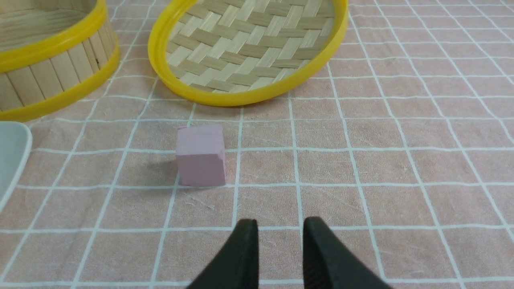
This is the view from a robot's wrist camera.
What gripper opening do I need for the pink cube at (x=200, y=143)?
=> 0.035 metres
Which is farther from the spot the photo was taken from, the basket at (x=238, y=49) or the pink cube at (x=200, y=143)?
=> The basket
